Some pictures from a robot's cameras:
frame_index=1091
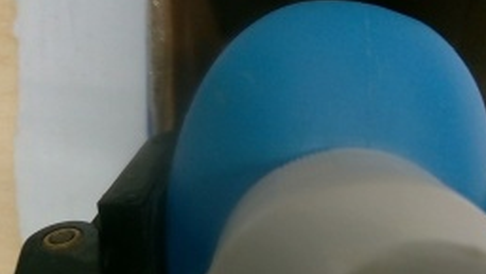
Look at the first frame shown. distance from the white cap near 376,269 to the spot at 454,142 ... 0.042 m
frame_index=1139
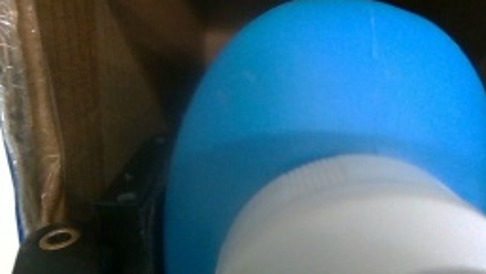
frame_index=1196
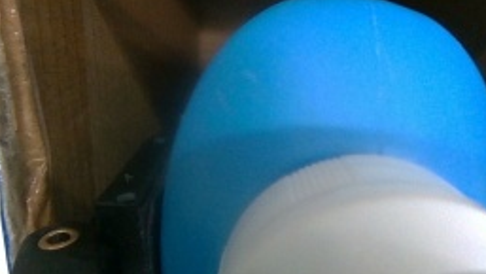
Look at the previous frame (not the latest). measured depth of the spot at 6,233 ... 0.279 m
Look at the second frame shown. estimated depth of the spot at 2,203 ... 0.272 m
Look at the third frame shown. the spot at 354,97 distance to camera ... 0.075 m
